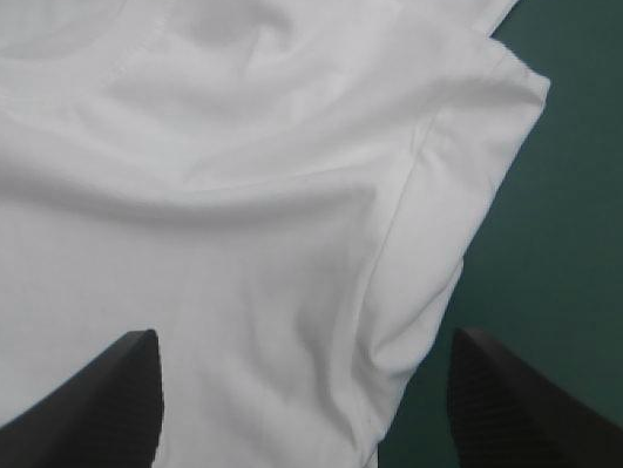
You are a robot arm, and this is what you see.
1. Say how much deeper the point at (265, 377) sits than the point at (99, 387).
About 0.188 m
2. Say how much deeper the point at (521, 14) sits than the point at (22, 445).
About 0.190 m
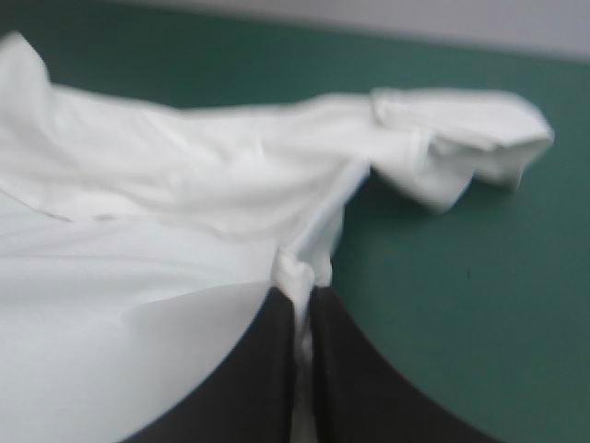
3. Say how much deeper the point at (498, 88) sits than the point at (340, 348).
About 0.365 m
